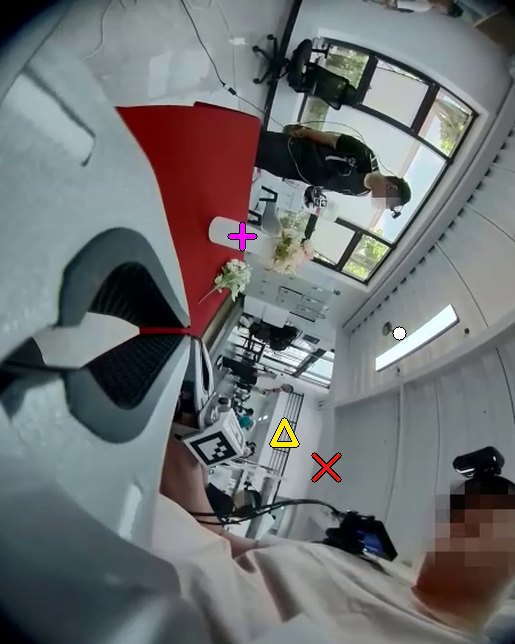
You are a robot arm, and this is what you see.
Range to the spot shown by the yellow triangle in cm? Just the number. 528
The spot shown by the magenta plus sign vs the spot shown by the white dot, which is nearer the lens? spot shown by the magenta plus sign
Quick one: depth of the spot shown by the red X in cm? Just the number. 217
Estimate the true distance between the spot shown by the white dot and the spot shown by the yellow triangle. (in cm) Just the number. 502
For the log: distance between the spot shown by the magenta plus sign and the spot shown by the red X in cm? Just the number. 336
